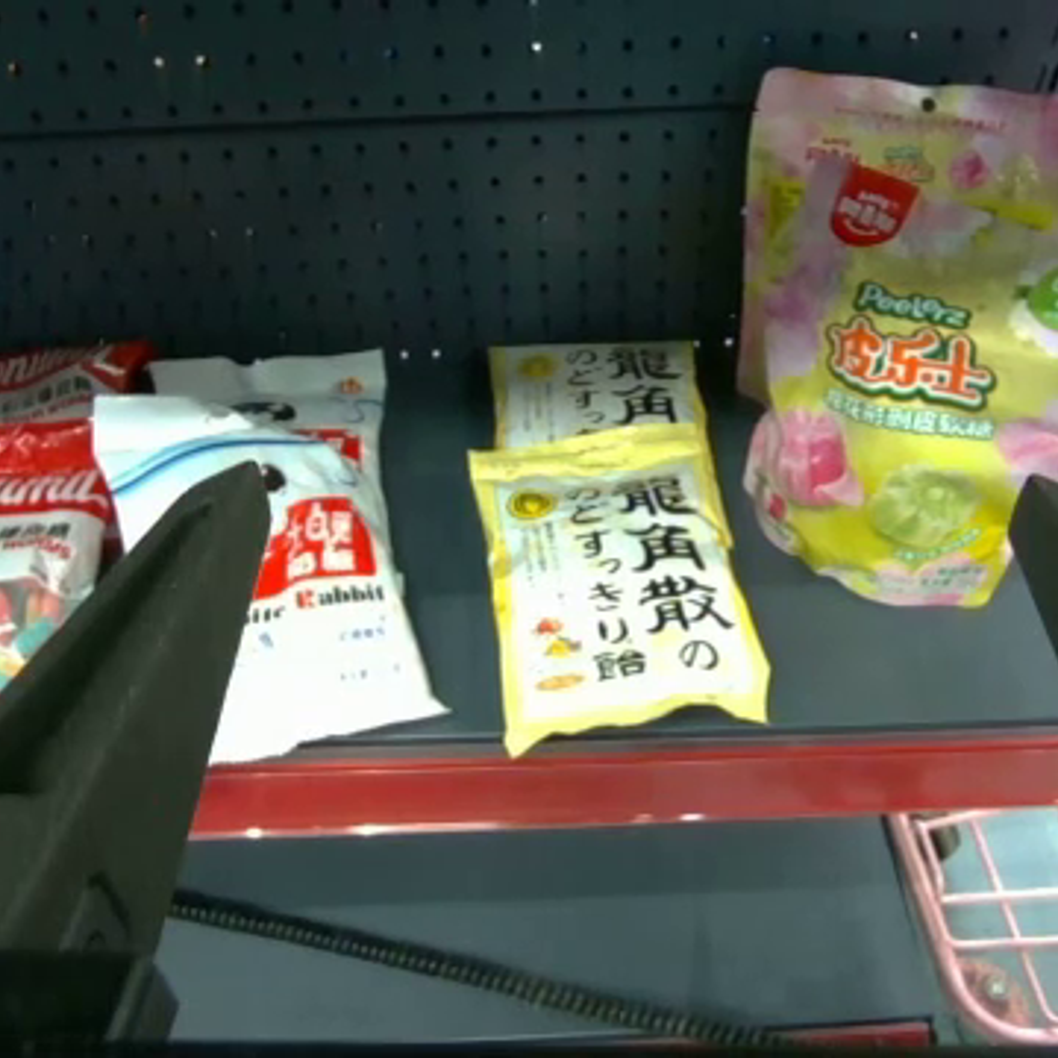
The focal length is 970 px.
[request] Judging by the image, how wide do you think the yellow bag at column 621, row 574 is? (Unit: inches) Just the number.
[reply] 4.4
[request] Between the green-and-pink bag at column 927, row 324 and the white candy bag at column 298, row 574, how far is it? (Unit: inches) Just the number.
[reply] 11.5
